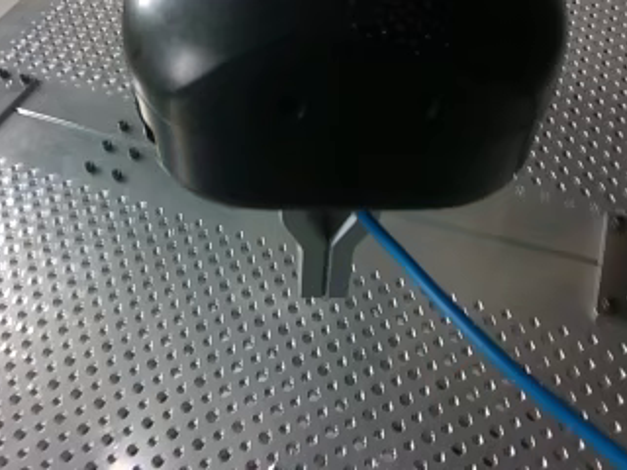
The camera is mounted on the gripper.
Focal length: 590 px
distance from camera to the spot at pixel (187,373):
16.7 in
camera-to-spot at pixel (30,71) distance:
25.7 in
nearer item, the spot at pixel (418,427) vs the spot at pixel (277,288):
the spot at pixel (418,427)
viewer distance to the spot at pixel (191,314):
18.0 in
measured depth of the spot at pixel (594,392):
16.1 in
camera-to-spot at pixel (528,329) distance:
17.4 in
the spot at pixel (594,392) distance from the spot at pixel (187,373):
11.0 in
